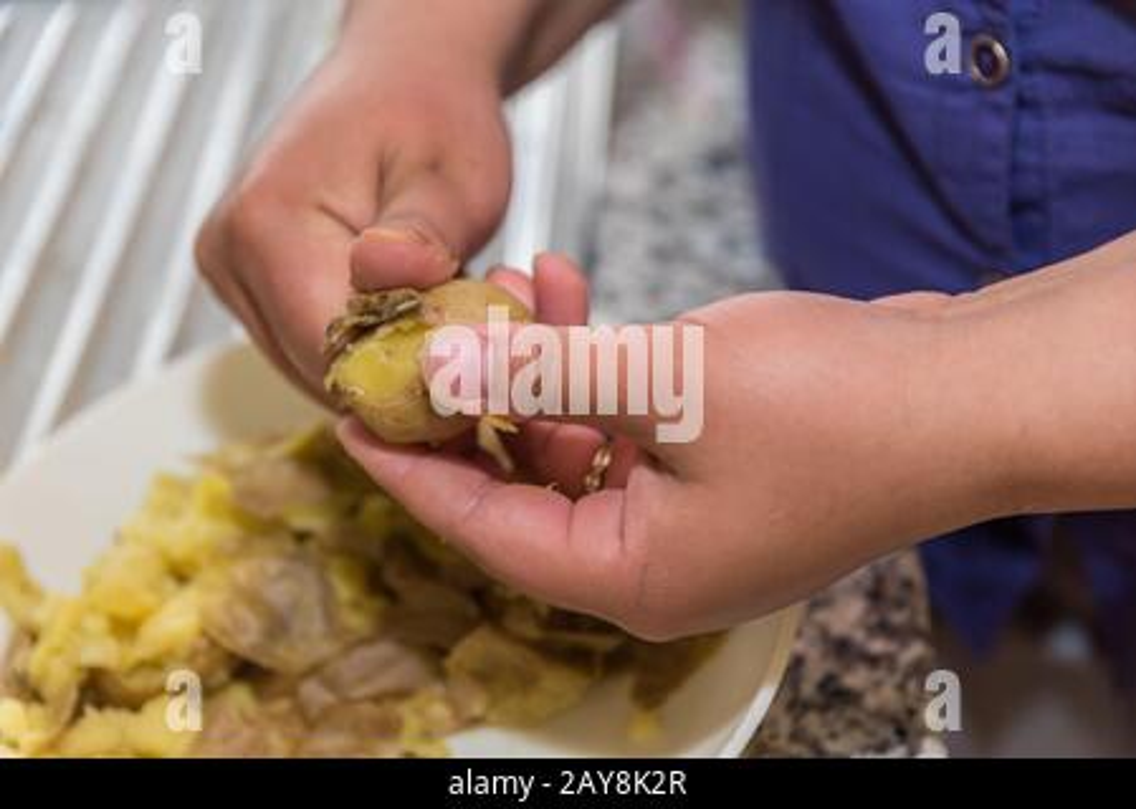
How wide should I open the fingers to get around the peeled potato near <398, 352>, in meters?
Roughly 0.040 meters.
